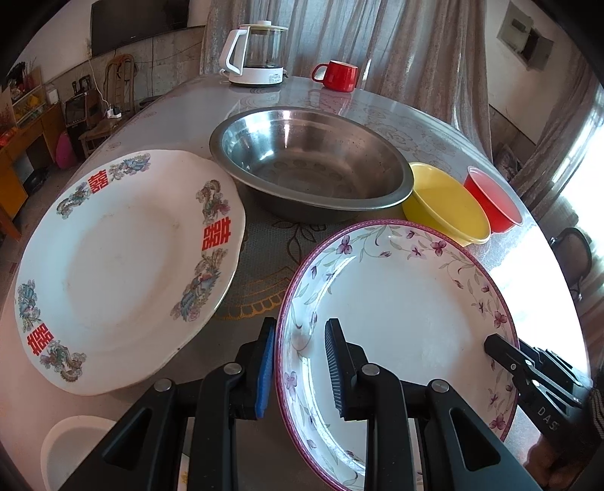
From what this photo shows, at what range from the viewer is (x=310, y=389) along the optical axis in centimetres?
11.1

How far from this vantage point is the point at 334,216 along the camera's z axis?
0.514 ft

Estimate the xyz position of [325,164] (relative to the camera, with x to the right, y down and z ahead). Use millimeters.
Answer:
(26, -104, 228)

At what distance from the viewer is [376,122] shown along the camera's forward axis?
15.29 inches

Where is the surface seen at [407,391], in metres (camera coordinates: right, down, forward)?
(0.040, 0.047, 0.070)

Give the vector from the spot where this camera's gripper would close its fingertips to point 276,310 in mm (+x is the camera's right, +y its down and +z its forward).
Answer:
(-15, -5, 14)

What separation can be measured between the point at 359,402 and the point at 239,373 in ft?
0.142

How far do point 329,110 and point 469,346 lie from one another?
0.441 meters

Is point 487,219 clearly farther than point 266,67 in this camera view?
No

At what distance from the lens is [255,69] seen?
373 mm

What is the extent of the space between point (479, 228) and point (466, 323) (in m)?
0.108

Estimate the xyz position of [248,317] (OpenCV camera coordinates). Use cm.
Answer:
(-3.2, 3.3, 13.8)

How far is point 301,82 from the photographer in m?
0.501

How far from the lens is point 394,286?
0.540ft

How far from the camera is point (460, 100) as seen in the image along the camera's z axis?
108.7 centimetres

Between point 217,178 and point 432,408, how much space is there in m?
0.177

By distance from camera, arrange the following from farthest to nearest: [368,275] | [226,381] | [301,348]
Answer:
[368,275], [301,348], [226,381]

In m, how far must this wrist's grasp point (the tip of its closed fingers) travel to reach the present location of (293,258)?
0.054

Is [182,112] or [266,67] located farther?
[266,67]

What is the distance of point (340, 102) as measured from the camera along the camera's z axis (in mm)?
429

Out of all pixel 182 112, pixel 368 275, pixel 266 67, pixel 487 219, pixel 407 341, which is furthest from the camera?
pixel 266 67

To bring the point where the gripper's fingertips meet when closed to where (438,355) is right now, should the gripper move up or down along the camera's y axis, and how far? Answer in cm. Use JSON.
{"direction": "down", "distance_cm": 3.3}

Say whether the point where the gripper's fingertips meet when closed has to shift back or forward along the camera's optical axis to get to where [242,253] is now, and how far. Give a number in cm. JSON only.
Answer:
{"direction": "forward", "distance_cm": 3.2}

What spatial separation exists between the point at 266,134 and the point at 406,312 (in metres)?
0.202

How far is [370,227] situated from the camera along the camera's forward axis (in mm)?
166

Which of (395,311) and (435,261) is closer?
(395,311)
